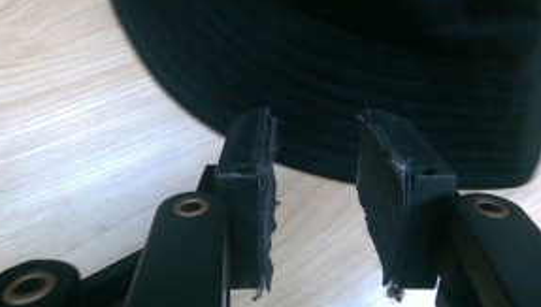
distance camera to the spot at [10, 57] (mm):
217
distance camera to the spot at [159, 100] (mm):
214
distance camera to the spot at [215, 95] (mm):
210
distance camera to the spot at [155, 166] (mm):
204
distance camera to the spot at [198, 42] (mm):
216
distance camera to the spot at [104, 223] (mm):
195
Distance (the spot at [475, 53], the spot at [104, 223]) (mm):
204
